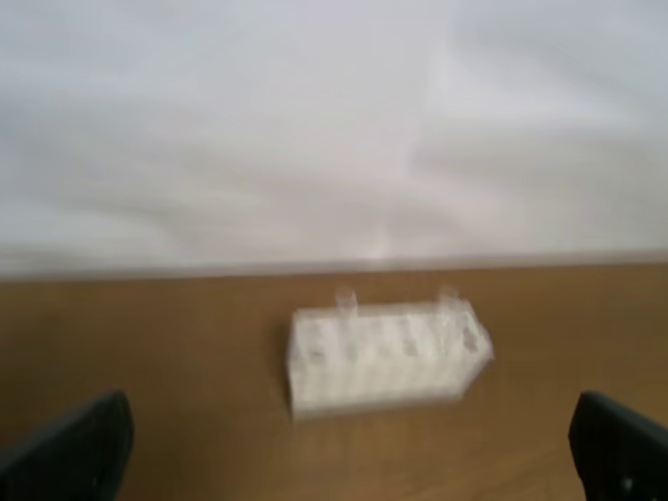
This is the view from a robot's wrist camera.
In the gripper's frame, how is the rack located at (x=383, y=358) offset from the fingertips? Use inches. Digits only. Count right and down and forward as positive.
0.6, 7.1, 9.3
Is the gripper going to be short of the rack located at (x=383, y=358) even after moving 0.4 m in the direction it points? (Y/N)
N
